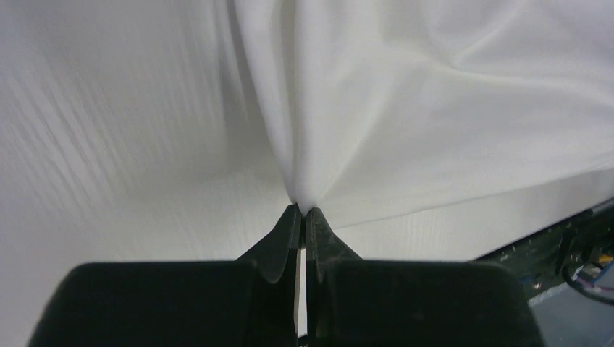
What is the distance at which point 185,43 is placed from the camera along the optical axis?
0.133m

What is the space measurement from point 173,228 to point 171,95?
0.071 metres

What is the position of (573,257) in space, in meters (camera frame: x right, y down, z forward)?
(0.316, 0.099, 0.366)

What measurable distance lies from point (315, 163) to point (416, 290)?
0.378 feet

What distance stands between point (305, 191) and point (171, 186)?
2.67 inches

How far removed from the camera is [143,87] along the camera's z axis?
13.4 centimetres

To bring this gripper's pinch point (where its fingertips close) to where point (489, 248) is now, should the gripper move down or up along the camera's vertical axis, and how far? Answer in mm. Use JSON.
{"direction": "down", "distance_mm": 54}

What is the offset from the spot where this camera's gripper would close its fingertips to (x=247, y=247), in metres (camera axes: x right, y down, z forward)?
(-0.033, 0.027, 0.041)

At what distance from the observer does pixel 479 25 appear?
0.544 feet

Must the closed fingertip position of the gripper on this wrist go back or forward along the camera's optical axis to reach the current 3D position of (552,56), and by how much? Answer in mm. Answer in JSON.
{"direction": "forward", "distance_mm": 53}

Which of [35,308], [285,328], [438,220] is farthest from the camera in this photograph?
[438,220]

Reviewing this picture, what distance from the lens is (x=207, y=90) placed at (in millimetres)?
144

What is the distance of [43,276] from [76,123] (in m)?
0.081

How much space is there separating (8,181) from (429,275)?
0.168 metres

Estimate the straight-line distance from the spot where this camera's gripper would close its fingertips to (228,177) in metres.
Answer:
0.046

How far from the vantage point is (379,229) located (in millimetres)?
229

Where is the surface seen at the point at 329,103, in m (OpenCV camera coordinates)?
(0.010, -0.031, 0.139)

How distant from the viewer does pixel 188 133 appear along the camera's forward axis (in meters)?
0.149

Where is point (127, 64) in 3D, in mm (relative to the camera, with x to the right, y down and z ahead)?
(-74, -45, 128)

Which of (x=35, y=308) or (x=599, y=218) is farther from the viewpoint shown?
(x=599, y=218)

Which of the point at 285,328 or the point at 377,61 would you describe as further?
the point at 377,61

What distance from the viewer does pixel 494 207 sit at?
0.905ft

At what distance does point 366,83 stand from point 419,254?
17.5cm

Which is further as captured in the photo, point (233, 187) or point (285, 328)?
point (233, 187)

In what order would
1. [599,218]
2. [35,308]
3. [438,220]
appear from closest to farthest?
[35,308] < [438,220] < [599,218]

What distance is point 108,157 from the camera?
0.140 m

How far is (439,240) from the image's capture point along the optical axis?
0.870ft
